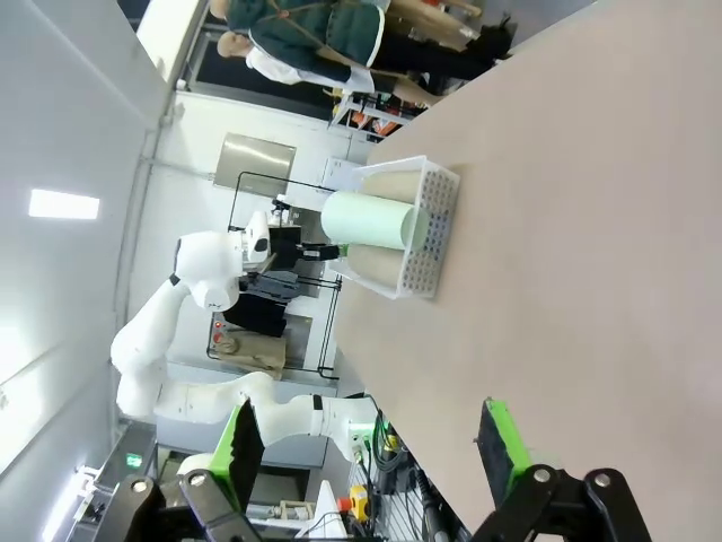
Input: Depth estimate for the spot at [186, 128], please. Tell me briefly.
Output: In this image, the depth of the spot at [186, 128] is roughly 12.4 ft.
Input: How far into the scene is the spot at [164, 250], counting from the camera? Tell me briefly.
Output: The range from the camera to the spot at [164, 250] is 12.7 ft.
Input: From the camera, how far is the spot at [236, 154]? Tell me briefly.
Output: The spot at [236, 154] appears at a camera distance of 12.8 ft.
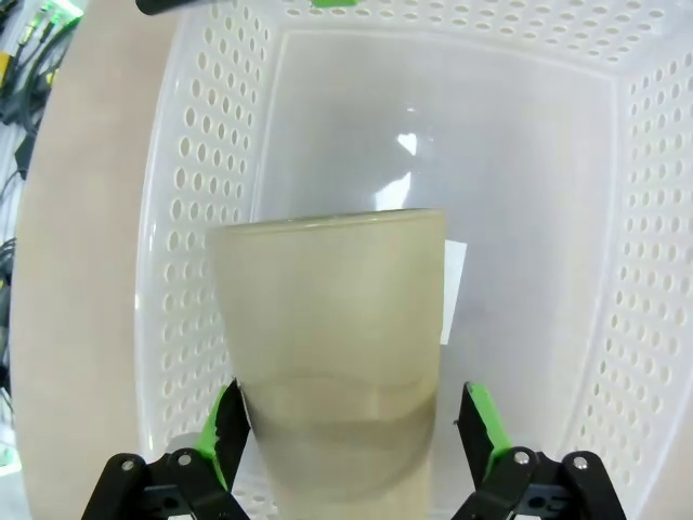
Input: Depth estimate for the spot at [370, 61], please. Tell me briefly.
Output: In this image, the depth of the spot at [370, 61] is roughly 0.7 ft.
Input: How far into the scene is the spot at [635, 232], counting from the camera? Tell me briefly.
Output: The range from the camera to the spot at [635, 232] is 0.5 ft.
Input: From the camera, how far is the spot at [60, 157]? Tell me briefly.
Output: The spot at [60, 157] appears at a camera distance of 0.8 ft.
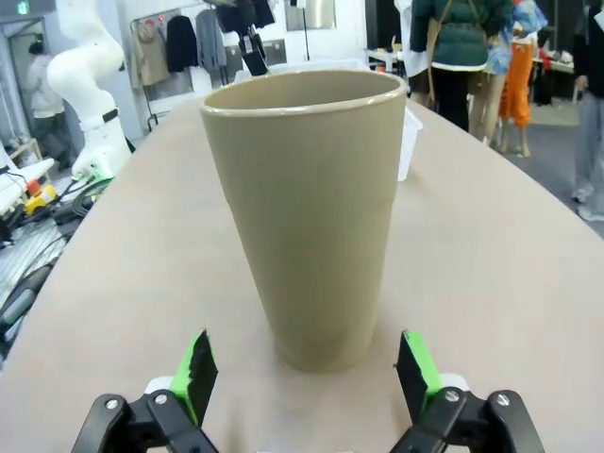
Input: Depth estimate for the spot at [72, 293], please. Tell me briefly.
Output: In this image, the depth of the spot at [72, 293] is roughly 0.9 ft.
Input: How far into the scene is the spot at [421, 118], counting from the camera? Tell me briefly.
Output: The range from the camera to the spot at [421, 118] is 1.9 ft.
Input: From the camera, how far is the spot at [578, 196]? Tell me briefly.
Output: The spot at [578, 196] appears at a camera distance of 5.7 ft.
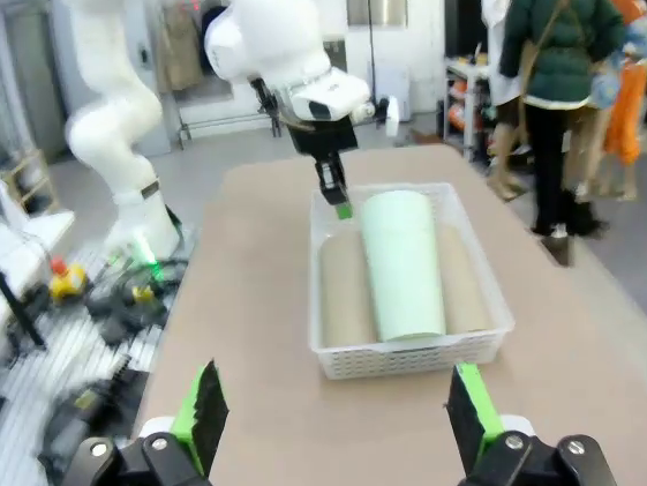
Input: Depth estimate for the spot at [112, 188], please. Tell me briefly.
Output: In this image, the depth of the spot at [112, 188] is roughly 2.7 ft.
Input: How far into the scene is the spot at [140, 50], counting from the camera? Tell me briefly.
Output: The range from the camera to the spot at [140, 50] is 10.9 ft.
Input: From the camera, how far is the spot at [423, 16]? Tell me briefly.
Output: The spot at [423, 16] appears at a camera distance of 11.5 ft.
